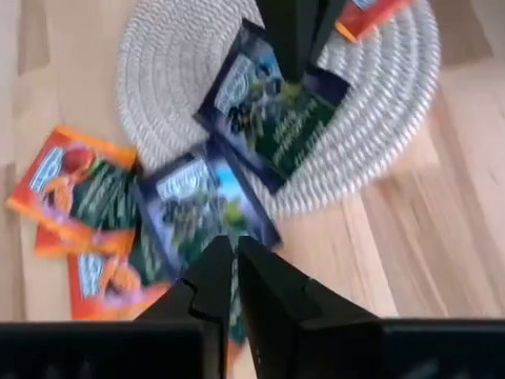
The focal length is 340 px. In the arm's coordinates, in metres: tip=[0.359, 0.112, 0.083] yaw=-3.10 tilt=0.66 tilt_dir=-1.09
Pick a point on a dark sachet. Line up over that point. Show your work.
Dark sachet: pixel (268, 115)
Spot straight below the gripper: (273, 257)
Error right in the picture ≈ 0.003 m
Error up in the picture ≈ 0.079 m
Picture right, in the arm's axes = (cos(yaw), sin(yaw)) = (cos(-3.10), sin(-3.10)) = (-0.999, -0.042)
Picture up, in the arm's axes = (-sin(yaw), cos(yaw)) = (0.042, -0.999)
Move = error right × picture right + error up × picture up = 0.003 × (-0.999, -0.042) + 0.079 × (0.042, -0.999) = (0.000, -0.079) m
Goal = tip + move = (0.359, 0.112) + (0.000, -0.079) = (0.359, 0.033) m
Length of the move = √(0.000² + (-0.079)²) = 0.079 m
Lined up to begin with (within 0.02 m)? 0.079 ≥ 0.02, so no
